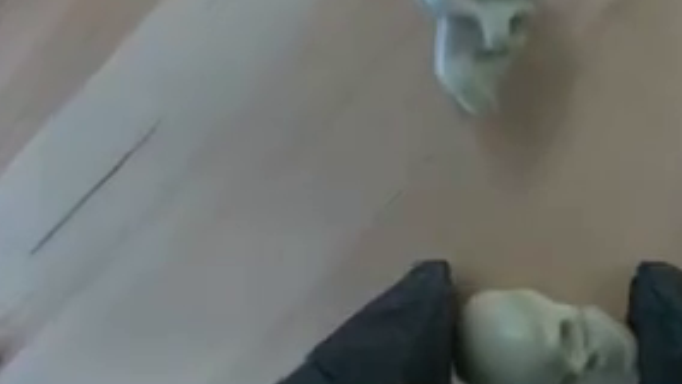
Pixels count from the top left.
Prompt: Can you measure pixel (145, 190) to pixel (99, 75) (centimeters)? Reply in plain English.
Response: Straight-line distance, pixel (145, 190) to pixel (99, 75): 1.7 cm.

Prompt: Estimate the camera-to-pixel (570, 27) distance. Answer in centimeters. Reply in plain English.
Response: Pixel (570, 27) lies at roughly 9.8 cm from the camera.

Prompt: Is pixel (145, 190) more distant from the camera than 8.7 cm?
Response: yep

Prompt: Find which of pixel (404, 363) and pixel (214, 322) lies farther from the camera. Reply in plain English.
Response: Of pixel (404, 363) and pixel (214, 322), the one with the larger depth is pixel (214, 322).

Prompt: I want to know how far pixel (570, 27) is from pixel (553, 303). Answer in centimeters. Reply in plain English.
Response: From pixel (570, 27) to pixel (553, 303) it is 3.7 cm.

